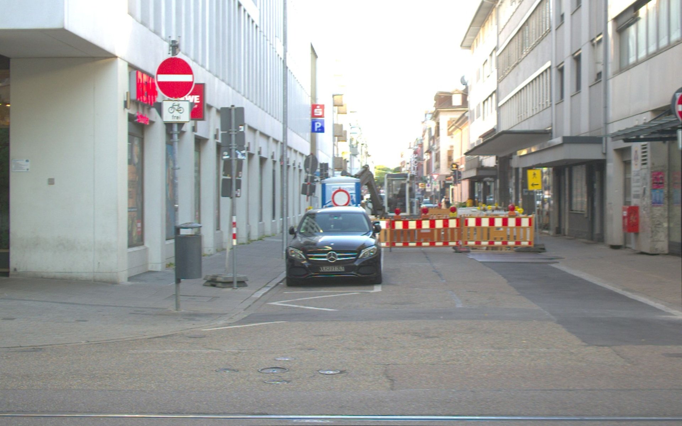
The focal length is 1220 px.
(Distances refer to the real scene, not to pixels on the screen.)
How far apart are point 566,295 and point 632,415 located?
1181 centimetres

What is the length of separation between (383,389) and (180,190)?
18832mm

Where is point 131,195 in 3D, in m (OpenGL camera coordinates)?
(-3.57, 0.22, -20.98)

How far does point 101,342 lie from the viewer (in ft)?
44.9

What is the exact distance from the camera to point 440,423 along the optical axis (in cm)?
842

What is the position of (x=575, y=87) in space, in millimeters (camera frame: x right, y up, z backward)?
(8863, 4518, -45506)

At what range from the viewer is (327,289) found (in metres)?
21.5

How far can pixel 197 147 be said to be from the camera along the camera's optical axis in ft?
93.2

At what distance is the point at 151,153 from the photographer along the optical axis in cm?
2445

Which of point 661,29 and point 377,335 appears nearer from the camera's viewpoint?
point 377,335

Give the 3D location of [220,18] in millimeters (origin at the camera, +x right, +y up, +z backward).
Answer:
(-3115, 4978, -32142)

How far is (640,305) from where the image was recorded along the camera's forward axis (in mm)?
18604

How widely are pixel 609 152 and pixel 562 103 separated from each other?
12.2 metres

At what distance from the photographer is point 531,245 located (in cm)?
3646

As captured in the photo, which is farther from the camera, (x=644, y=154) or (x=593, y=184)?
(x=593, y=184)

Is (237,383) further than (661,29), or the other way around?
(661,29)

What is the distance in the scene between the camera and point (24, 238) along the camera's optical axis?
20.7m

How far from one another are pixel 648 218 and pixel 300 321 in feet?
60.5

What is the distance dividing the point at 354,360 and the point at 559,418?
136 inches

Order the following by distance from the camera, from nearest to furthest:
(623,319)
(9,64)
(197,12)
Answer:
1. (623,319)
2. (9,64)
3. (197,12)

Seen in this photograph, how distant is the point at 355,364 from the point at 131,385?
2302 mm

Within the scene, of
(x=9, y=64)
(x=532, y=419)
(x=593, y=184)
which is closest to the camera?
(x=532, y=419)

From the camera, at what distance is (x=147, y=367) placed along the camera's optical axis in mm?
11373
